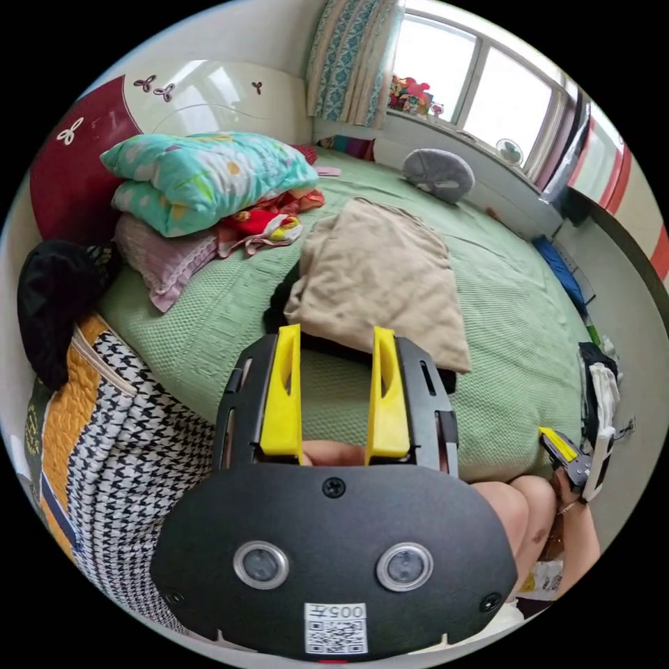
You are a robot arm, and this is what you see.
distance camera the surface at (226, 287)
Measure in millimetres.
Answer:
304 millimetres.
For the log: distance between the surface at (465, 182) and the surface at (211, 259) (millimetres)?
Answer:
roughly 1248 millimetres
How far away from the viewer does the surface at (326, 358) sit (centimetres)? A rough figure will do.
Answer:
Somewhere near 26 centimetres.
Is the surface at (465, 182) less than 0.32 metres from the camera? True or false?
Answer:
false
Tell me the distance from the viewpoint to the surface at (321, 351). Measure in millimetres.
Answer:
About 264 millimetres from the camera.
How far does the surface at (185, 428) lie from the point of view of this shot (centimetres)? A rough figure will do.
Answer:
Around 30 centimetres.
